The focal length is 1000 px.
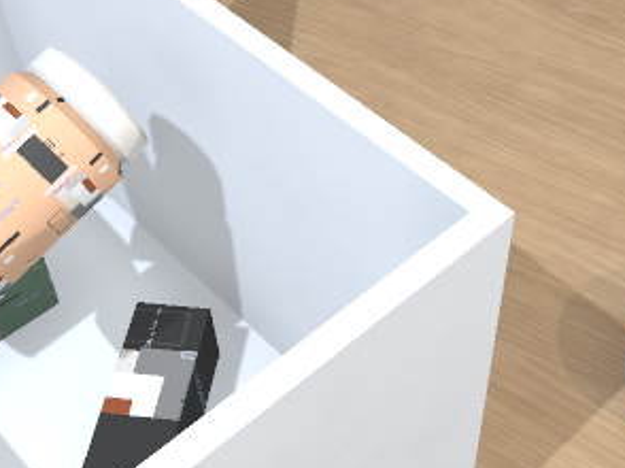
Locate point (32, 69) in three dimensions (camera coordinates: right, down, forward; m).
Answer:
(-0.114, -0.067, 0.423)

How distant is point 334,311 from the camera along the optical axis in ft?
1.54

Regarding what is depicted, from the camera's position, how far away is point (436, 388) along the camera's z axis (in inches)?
14.83

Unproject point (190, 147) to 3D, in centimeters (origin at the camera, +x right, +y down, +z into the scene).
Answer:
(-5.9, -4.2, 49.7)

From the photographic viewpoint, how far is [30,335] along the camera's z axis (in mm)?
580

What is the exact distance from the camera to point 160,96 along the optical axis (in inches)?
19.33

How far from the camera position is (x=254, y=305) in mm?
552

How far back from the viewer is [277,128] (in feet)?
1.35

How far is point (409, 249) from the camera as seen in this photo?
38.3cm

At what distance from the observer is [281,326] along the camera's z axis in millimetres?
537

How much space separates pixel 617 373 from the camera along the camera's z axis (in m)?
0.55
